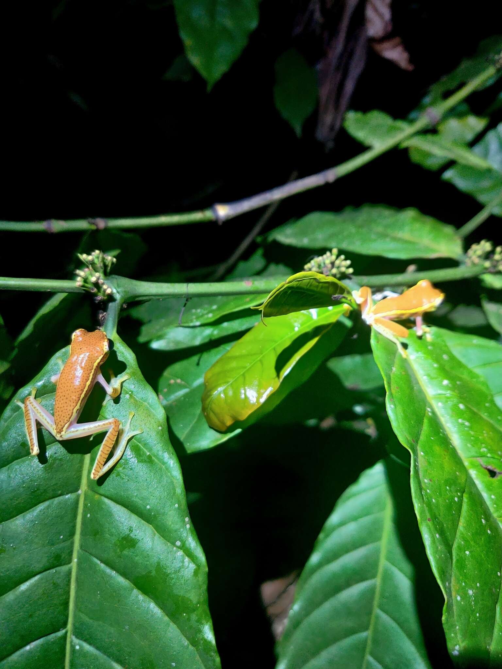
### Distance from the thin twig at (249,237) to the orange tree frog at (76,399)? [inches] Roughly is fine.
5 inches

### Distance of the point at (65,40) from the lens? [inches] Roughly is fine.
7 inches

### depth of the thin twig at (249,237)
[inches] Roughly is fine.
8 inches

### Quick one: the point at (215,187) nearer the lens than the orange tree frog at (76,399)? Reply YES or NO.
NO

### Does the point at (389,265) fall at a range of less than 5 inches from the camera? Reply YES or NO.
NO

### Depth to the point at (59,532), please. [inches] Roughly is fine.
5 inches

